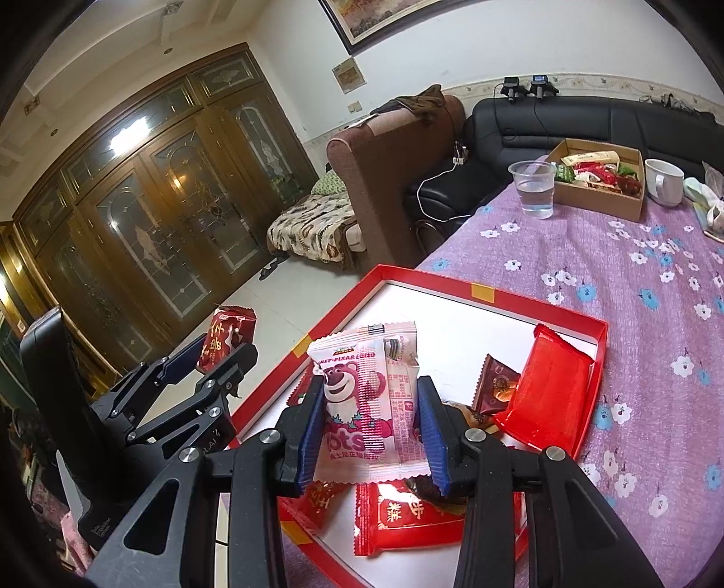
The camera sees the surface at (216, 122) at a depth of 210 cm.
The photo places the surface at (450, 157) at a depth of 135 cm.
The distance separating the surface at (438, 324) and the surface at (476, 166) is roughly 137 cm.
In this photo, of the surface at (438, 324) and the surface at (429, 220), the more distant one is the surface at (429, 220).
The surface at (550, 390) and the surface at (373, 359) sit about 12 cm from each other.
